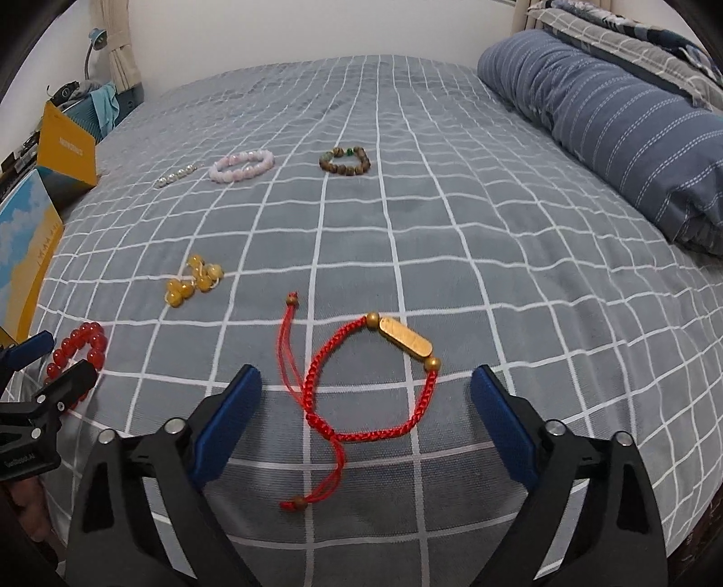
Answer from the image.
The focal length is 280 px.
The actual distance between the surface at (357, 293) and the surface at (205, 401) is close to 9.8 centimeters.
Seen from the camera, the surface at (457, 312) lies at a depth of 14.8 centimeters.
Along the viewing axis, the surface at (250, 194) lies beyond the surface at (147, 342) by 9.1 centimeters.
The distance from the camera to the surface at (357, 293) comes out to 15.5 centimeters.
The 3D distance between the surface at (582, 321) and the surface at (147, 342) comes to 27.7 centimeters.
